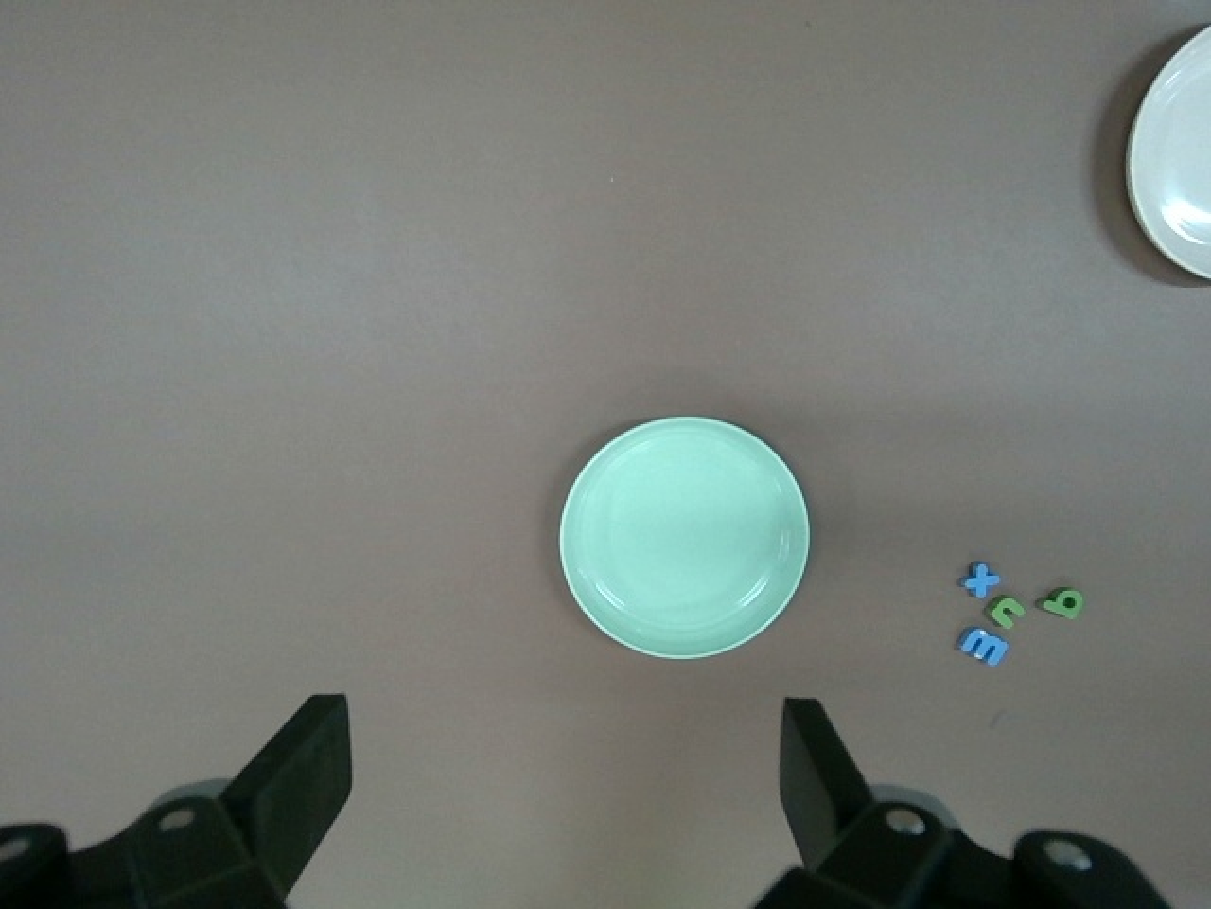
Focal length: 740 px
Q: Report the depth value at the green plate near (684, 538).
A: 24.0 inches.
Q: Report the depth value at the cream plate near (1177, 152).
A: 22.3 inches.
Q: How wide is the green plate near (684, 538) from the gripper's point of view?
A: 7.9 inches.
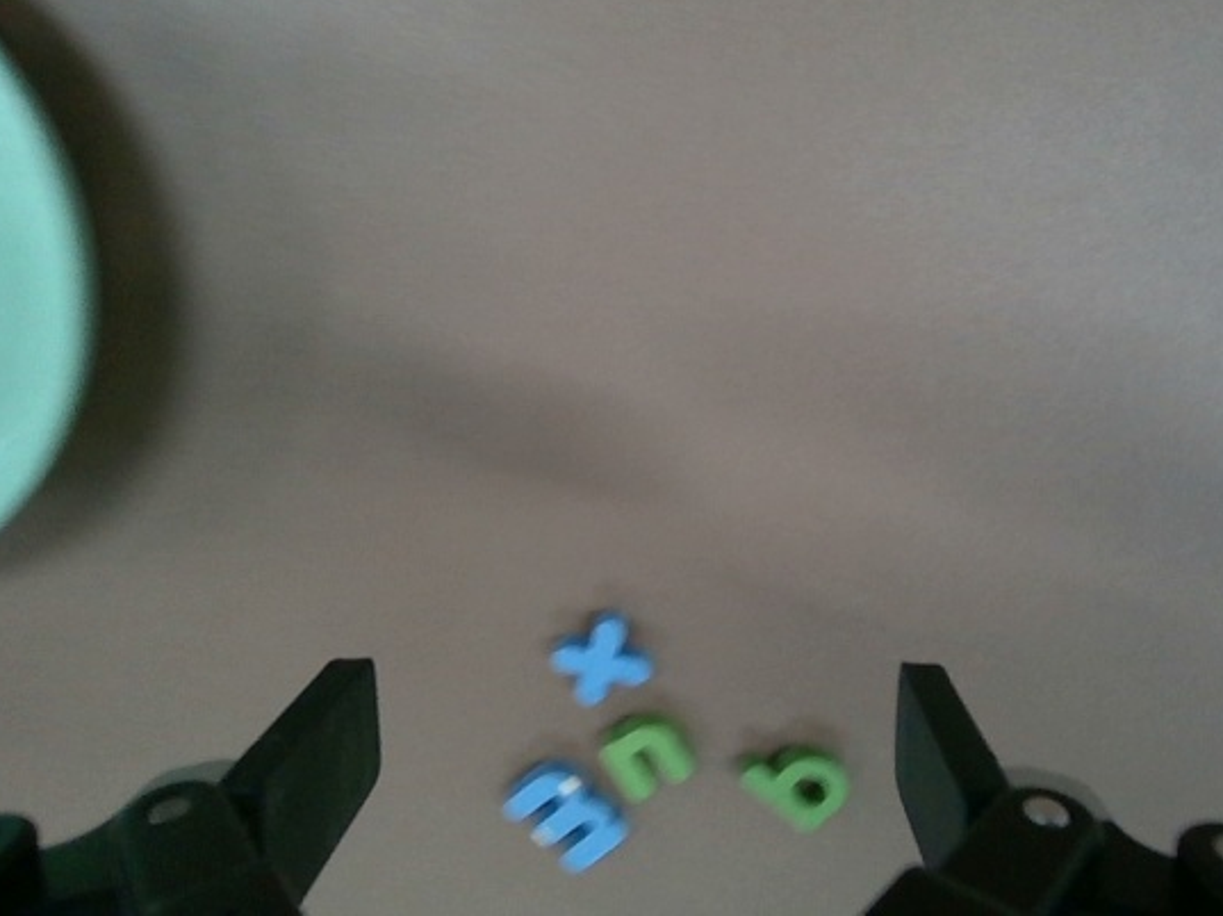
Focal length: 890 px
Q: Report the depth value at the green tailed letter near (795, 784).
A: 11.5 inches.
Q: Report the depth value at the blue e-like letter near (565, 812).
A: 11.3 inches.
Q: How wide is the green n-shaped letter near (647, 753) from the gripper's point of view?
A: 1.0 inches.
